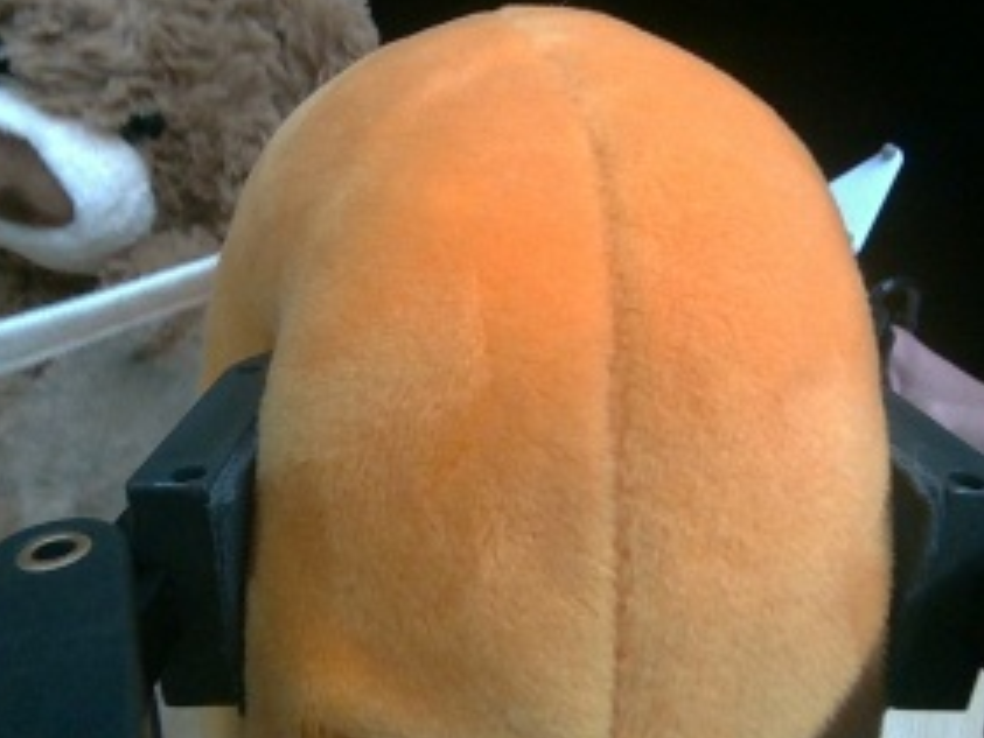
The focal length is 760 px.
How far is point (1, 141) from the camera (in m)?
0.190
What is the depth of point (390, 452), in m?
0.066
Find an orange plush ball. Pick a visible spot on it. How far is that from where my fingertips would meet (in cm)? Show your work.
Where the fingertips would meet: pixel (537, 392), depth ≈ 11.2 cm
Orange plush ball: pixel (551, 414), depth ≈ 6.3 cm
Forward = object depth - fingertip depth = 6.3 - 11.2 = -4.9 cm
Right of the fingertips ≈ -0.3 cm
Down from the fingertips ≈ 0.1 cm
Distance = √(forward² + right² + down²) = √((-4.9)² + (-0.3)² + 0.1²) = 4.9 cm
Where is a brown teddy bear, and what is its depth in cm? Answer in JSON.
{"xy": [61, 117], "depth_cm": 19.2}
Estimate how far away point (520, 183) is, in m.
0.068
